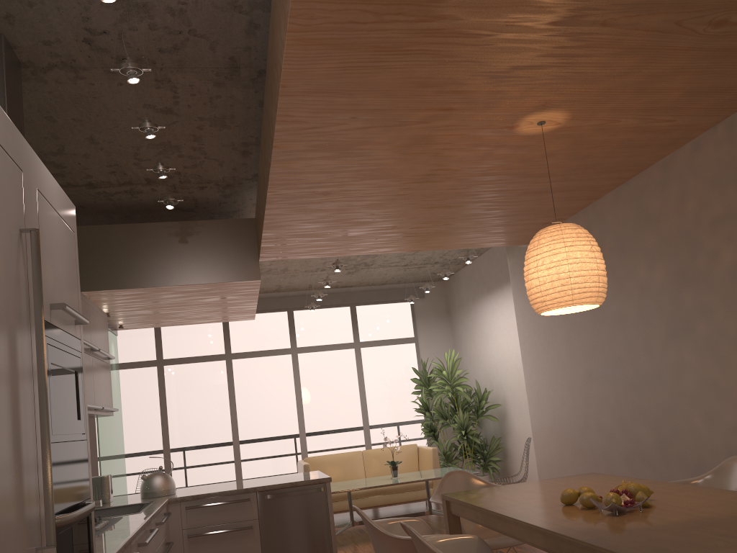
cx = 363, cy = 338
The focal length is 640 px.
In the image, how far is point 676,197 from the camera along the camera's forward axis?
4.11m

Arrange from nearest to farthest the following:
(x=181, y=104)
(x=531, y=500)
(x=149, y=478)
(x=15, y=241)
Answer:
(x=15, y=241) → (x=531, y=500) → (x=181, y=104) → (x=149, y=478)

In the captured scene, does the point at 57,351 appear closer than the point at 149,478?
Yes

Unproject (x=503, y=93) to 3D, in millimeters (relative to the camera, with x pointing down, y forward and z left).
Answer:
(-1176, 3059, -673)

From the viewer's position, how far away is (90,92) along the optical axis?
3750 mm

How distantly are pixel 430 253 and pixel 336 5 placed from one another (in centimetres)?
647

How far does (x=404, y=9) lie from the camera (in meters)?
2.33

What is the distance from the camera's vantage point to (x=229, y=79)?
3.78 metres

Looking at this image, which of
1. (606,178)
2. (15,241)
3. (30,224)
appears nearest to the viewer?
(15,241)

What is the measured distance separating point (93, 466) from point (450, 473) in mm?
6557

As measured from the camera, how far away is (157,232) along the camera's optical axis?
5.53m

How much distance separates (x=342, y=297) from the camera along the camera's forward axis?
33.7ft

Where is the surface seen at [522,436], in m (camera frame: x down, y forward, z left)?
(1.29, 8.31, -2.07)

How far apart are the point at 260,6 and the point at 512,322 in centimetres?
589

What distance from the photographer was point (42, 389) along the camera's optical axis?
1.74 m

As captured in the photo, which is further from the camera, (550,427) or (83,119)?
(550,427)

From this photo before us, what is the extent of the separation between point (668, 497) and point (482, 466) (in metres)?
6.00

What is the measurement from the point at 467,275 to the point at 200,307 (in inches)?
180

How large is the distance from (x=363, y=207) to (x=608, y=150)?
1.64m

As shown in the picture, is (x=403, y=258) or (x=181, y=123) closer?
(x=181, y=123)

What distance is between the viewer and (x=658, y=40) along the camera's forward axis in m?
2.73

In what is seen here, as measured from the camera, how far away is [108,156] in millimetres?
4620

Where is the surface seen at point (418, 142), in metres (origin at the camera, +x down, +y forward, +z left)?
(-1.08, 3.52, -0.30)
